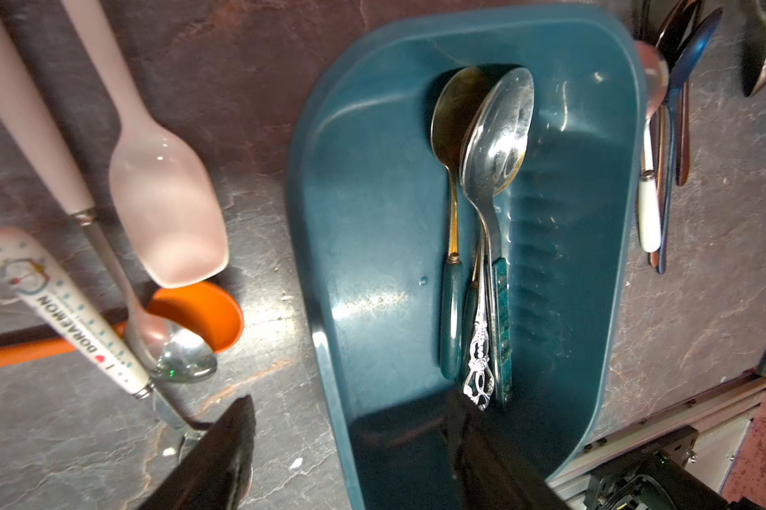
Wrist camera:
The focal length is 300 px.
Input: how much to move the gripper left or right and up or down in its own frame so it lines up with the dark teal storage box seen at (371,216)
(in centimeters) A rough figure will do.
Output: right: 1 centimeter and up: 2 centimeters
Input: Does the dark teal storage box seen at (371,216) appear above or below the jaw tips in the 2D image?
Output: above
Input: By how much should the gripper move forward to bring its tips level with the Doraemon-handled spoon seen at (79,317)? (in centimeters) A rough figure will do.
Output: 3 centimeters
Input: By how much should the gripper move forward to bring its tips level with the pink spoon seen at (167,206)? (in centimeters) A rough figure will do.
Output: 6 centimeters
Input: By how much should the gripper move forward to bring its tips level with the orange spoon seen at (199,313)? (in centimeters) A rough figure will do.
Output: 5 centimeters
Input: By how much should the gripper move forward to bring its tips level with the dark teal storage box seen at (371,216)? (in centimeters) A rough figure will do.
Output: 10 centimeters
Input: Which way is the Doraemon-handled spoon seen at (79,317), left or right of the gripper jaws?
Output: left
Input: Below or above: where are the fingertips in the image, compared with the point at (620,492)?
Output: above
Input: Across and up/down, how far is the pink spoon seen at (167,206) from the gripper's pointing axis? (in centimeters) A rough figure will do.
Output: left: 8 centimeters / up: 4 centimeters
